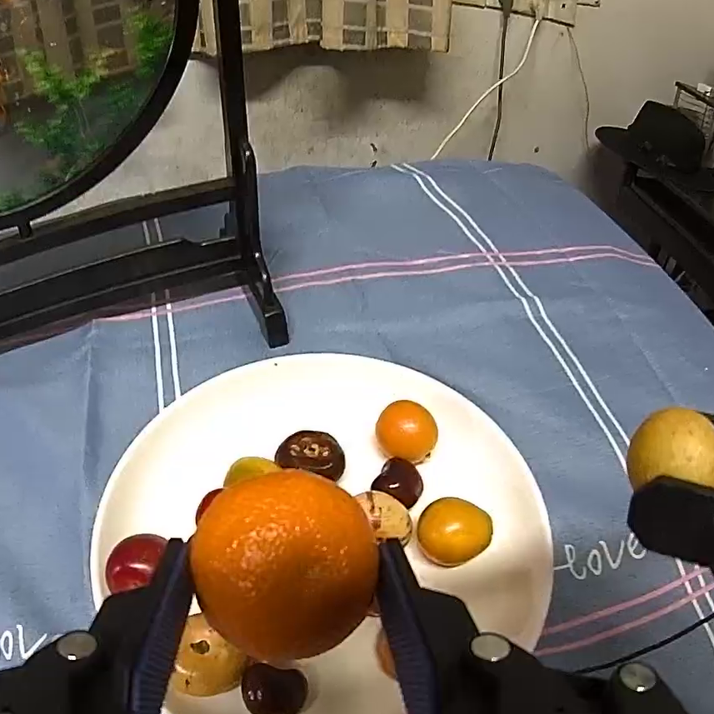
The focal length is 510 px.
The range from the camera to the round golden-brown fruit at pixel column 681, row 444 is 0.082 m.
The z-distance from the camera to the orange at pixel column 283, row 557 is 0.103 m.
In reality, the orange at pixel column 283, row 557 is 0.041 m wide.
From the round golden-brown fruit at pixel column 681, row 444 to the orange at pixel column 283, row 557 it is 0.088 m.
